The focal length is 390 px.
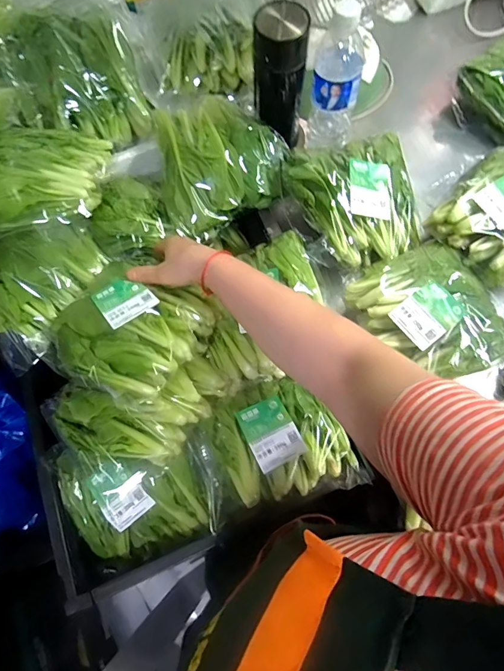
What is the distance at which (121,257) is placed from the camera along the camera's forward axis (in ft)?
1.834

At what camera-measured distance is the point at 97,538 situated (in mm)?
493

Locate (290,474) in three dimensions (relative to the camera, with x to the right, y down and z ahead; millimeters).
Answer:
(45, 161, 453)

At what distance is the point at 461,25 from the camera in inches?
28.40

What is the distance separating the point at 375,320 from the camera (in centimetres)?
48.9

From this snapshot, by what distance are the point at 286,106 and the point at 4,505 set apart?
63.9 centimetres

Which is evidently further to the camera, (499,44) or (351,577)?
(499,44)

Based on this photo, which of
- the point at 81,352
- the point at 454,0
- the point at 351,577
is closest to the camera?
the point at 351,577

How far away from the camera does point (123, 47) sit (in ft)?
1.861

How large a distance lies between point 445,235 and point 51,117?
1.916 feet

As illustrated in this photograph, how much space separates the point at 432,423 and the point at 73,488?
1.447 ft

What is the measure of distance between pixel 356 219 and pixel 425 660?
1.527 feet

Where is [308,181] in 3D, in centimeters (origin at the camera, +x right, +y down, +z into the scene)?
(7.5, -20.5, 52.2)

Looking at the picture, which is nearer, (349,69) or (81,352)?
(81,352)

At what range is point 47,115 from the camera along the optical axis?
1.889 ft

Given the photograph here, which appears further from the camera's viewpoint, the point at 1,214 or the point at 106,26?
the point at 106,26

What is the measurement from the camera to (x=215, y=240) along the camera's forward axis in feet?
2.028

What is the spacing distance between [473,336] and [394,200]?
0.713 feet

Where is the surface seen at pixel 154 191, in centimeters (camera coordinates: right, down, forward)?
(-14.2, -21.1, 57.7)

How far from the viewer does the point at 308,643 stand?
21.2 centimetres

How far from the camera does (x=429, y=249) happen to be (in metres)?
0.532

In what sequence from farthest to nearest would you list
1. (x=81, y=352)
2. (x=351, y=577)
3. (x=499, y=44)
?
(x=499, y=44), (x=81, y=352), (x=351, y=577)

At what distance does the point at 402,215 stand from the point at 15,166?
52.0 cm
